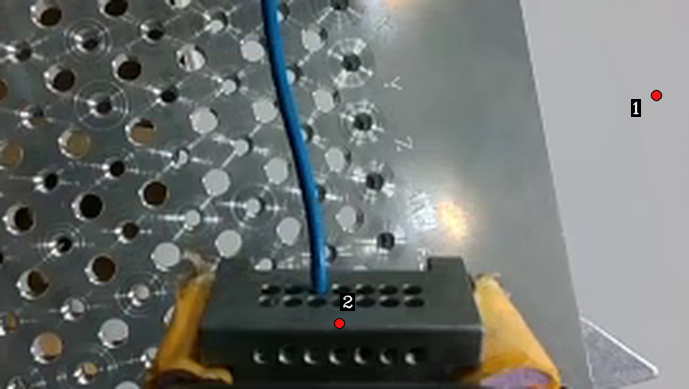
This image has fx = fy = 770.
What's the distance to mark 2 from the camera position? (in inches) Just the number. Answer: 4.2
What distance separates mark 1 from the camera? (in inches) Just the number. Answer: 11.3
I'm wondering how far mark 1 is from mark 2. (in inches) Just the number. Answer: 8.7
